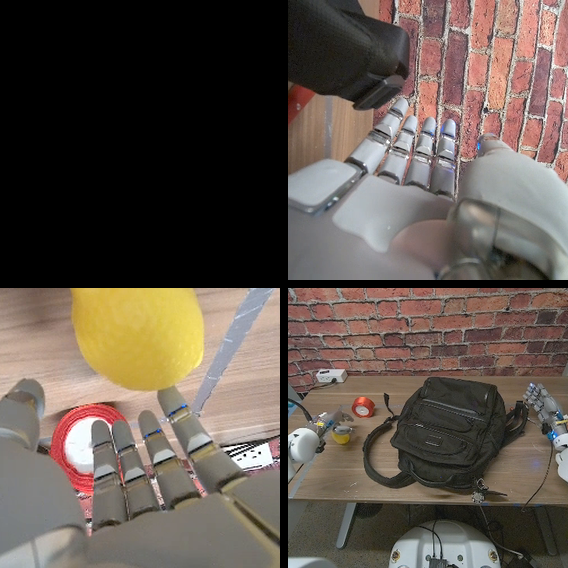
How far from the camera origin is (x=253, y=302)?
187mm

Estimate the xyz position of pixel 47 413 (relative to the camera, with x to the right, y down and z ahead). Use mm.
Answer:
(-104, -14, 270)

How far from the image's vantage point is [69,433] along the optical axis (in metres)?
0.26

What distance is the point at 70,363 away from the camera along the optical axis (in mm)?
202

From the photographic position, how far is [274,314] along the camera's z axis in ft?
0.67

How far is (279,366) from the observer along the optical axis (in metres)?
0.28

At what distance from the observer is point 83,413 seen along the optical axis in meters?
0.26

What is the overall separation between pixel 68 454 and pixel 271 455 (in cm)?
50.2

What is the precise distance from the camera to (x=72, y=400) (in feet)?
0.84

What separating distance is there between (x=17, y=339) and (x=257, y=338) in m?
0.19

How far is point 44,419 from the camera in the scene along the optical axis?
281 millimetres

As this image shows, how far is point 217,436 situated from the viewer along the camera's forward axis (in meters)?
0.47

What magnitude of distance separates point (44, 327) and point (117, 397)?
0.11m

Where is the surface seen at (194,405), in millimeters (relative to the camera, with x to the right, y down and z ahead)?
(66, -24, 328)

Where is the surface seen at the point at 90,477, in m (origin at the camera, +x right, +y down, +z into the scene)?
(-0.051, 0.046, 0.247)

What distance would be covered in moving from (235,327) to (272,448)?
46.5cm

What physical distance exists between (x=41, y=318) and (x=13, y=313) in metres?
0.02
